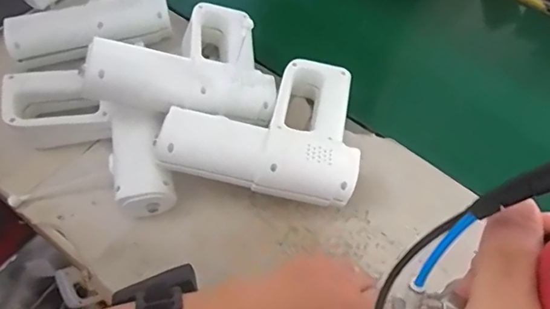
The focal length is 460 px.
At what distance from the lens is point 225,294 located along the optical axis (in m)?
0.383

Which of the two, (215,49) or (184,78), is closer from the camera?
(184,78)

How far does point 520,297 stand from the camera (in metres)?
0.162

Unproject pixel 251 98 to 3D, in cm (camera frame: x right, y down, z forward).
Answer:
(-2.7, -6.4, 53.2)

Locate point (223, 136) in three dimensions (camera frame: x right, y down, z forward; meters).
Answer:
(-0.053, -0.019, 0.470)

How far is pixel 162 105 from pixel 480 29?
71.0 centimetres

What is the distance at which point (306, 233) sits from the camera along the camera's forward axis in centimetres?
52.3

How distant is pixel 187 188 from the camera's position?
51.8 centimetres

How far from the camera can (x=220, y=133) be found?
0.469 m

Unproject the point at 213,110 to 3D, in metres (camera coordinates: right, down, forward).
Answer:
(-0.070, -0.049, 0.519)

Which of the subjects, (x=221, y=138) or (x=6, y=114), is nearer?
(x=221, y=138)

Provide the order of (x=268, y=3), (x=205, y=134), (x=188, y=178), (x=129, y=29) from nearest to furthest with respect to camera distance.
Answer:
(x=205, y=134) < (x=188, y=178) < (x=129, y=29) < (x=268, y=3)

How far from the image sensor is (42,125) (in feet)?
1.783

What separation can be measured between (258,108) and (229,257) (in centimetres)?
17.2

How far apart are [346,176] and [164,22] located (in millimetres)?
340

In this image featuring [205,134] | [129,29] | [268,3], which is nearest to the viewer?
[205,134]

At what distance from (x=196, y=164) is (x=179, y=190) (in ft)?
0.181

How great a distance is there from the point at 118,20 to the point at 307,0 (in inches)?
25.08

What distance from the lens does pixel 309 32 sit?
118.7cm

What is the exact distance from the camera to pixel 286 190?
48.8cm

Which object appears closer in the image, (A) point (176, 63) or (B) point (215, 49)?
(A) point (176, 63)

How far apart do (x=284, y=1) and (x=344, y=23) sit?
0.159 meters

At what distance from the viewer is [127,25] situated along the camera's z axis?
0.614m
